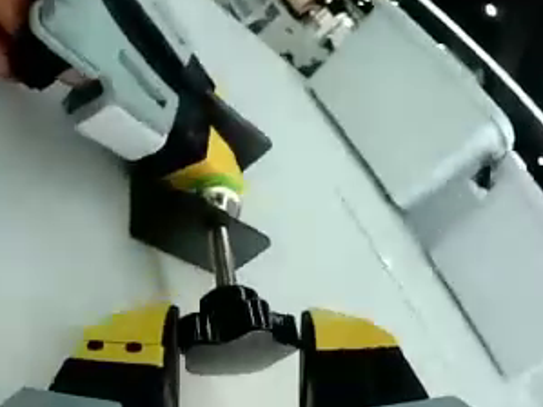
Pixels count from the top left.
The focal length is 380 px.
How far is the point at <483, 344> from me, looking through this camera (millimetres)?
614 mm
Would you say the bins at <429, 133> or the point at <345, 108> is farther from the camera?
the point at <345, 108>
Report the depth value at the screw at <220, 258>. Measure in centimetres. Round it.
13 cm
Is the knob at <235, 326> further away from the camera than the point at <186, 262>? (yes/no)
no
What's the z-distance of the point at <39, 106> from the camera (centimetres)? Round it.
14 cm
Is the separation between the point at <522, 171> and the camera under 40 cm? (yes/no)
no
